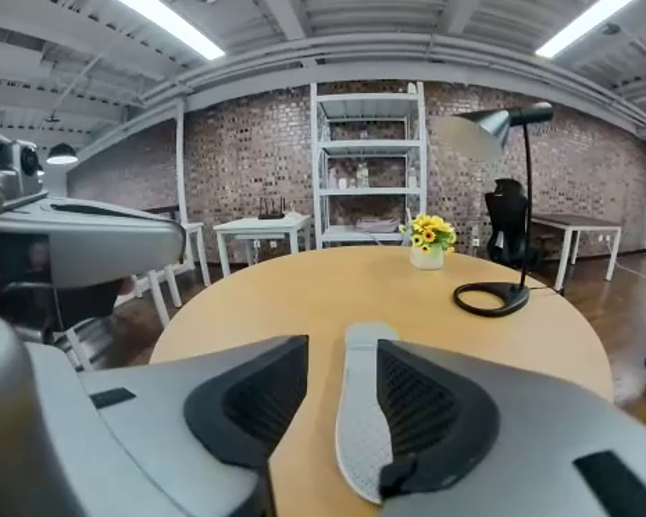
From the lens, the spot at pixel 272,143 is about 238.3 centimetres away.
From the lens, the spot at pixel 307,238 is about 241.5 centimetres away.
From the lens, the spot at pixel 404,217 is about 236.3 centimetres away.
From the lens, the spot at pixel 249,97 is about 223.9 centimetres away.
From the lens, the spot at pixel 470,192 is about 210.0 centimetres away.
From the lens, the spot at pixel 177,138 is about 238.9 centimetres away.
